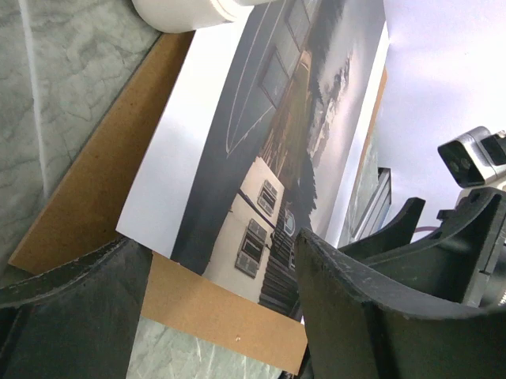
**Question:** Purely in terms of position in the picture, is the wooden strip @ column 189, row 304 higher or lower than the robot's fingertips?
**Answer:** lower

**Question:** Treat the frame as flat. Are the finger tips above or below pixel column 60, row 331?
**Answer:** above

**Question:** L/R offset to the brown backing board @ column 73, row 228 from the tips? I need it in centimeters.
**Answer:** 5.6cm left

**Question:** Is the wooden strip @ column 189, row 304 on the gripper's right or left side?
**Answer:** left

